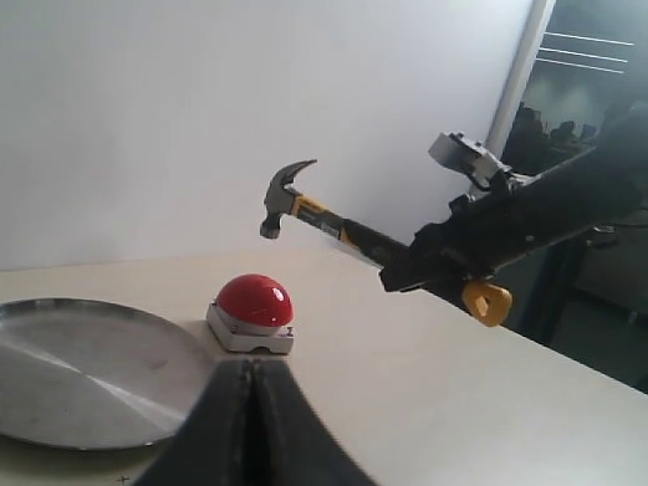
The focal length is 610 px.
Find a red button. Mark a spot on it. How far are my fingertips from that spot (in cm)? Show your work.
Where the fingertips would meet: at (256, 403), depth ≈ 12.0 cm
Red button: at (256, 300), depth ≈ 68.9 cm
Forward = object depth − fingertip depth = 68.9 − 12.0 = 56.9 cm
Right of the fingertips ≈ 0.9 cm
Down from the fingertips ≈ 3.5 cm
Total distance = √(forward² + right² + down²) = √(56.9² + 0.9² + 3.5²) = 57.0 cm
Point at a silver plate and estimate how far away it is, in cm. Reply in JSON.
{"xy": [57, 373], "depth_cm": 56.4}
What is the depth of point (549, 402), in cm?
75.4
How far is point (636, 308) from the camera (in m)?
3.541
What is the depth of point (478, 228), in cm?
49.1
